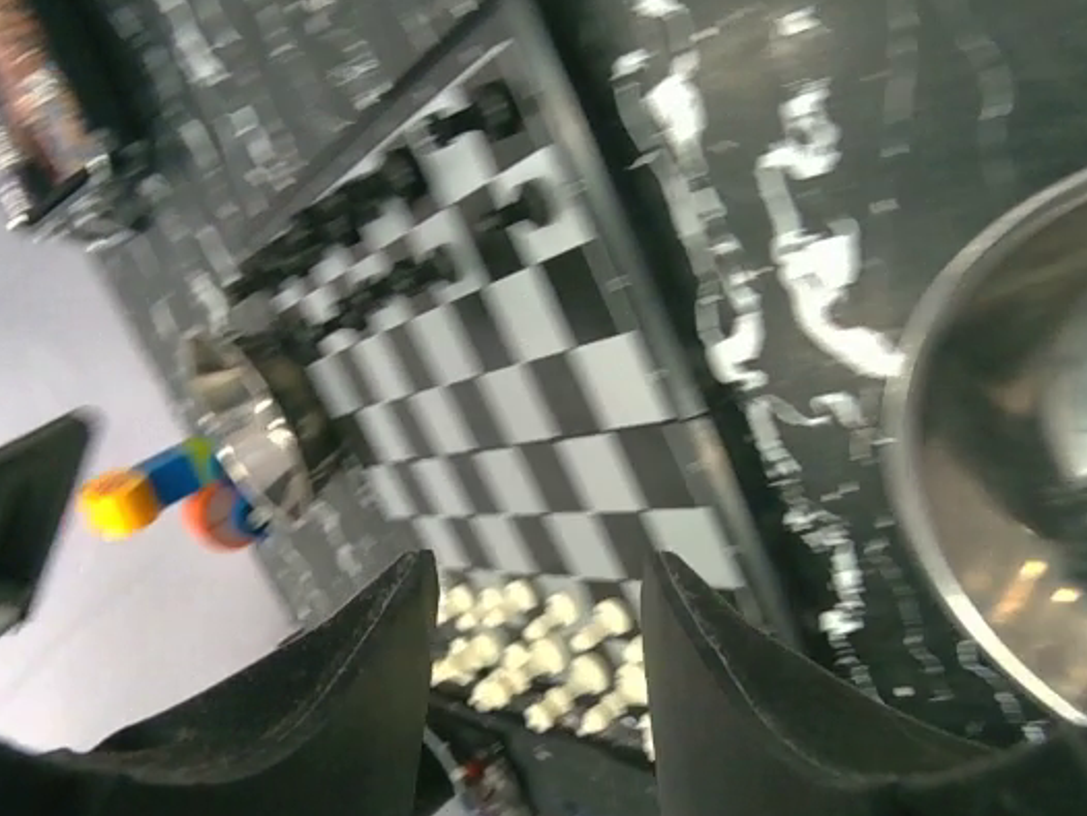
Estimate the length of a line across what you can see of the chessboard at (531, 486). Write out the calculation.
Physical size ≈ 27.9 cm
Edge pixels: (369, 113), (635, 725)
Apparent size = √((635 - 369)² + (725 - 113)²) = 667 px
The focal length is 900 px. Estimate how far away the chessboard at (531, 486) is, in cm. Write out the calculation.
Distance from the camera = focal length × physical size / apparent size = 900 × 27.9 / 667 = 37.6 cm
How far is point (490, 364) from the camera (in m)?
0.355
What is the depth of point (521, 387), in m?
0.346
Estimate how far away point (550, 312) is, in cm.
31.2
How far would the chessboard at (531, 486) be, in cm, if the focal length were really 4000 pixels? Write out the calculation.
Distance from the camera = focal length × physical size / apparent size = 4000 × 27.9 / 667 = 167.3 cm
